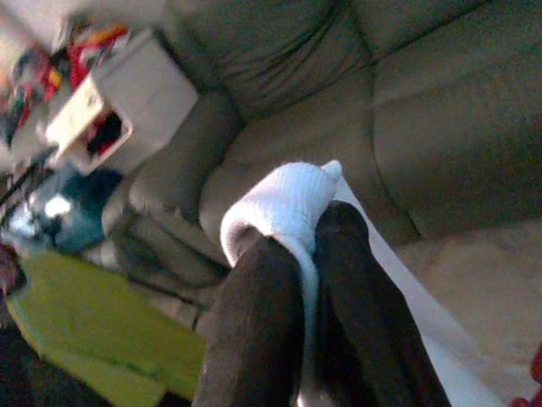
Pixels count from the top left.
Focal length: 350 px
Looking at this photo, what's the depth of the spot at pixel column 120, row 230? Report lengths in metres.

Depth: 1.096 metres.

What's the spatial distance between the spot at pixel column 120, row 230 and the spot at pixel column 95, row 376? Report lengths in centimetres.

Roughly 62.7 centimetres in a straight line.

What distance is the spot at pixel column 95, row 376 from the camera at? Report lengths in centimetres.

I'd estimate 53.7 centimetres.

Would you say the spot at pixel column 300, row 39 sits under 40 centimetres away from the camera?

no

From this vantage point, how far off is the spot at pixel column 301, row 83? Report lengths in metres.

It's roughly 1.092 metres from the lens.

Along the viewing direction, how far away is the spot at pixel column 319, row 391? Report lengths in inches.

Maybe 2.6 inches.

